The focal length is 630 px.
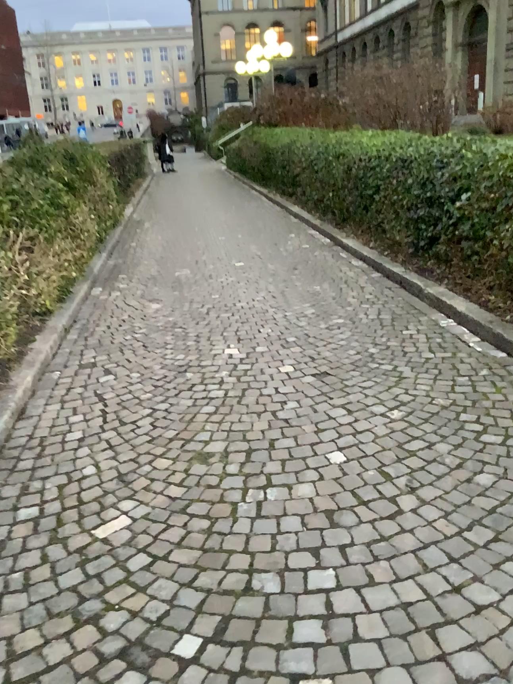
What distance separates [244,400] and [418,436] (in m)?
1.03

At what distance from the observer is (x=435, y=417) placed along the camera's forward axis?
3.20 meters

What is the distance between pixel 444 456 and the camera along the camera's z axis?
112 inches

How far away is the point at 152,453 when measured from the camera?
10.2ft

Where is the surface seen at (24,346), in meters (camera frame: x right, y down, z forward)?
(-1.72, 0.03, 4.64)

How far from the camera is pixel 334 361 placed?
13.4ft

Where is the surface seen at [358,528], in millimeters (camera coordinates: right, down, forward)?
(382, 699, 2386)

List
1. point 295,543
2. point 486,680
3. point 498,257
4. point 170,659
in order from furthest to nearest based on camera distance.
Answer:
point 498,257 > point 295,543 > point 170,659 > point 486,680

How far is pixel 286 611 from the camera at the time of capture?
2.00m

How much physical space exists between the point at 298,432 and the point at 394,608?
1.26 m

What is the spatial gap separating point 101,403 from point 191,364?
0.73 metres

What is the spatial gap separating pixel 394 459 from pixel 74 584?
144cm

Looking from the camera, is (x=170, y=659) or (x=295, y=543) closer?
(x=170, y=659)

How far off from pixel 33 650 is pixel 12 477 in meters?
1.17

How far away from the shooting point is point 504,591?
2.02 m

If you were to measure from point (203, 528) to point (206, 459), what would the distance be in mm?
561

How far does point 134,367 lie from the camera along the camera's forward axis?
429cm

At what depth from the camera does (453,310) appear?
5.02 metres

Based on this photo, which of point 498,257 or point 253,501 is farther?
point 498,257

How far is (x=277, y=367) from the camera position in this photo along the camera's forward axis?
4.06 metres

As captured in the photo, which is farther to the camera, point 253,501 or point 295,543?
point 253,501

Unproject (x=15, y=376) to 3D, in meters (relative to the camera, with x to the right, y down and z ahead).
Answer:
(-1.58, 0.23, 4.12)

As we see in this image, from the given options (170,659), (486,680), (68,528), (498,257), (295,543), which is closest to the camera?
(486,680)
